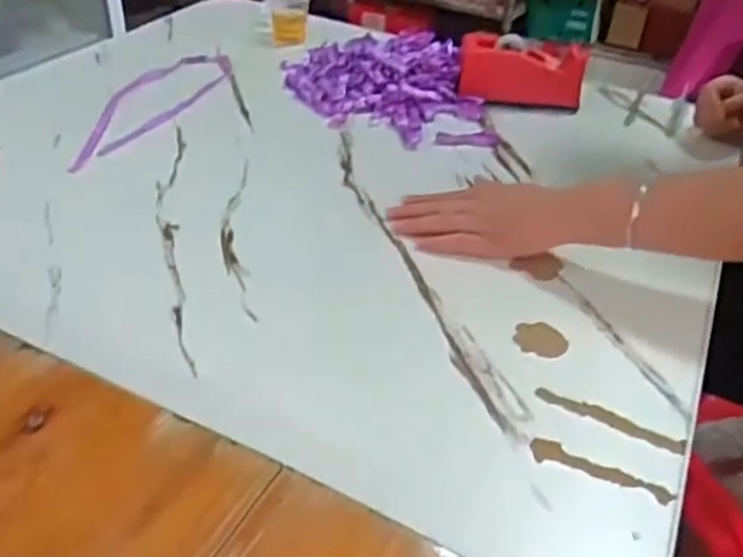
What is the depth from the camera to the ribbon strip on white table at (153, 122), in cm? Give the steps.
Edges: (68, 168), (230, 60)
True span across the line of sight ≈ 22.5 cm
Span in the image = sqrt((230 - 68)^2 + (168 - 60)^2) = 195 px
Focal length ≈ 730 px
Distance = focal length * true span / span in the image = 730 * 22.5 / 195 = 84.2 cm
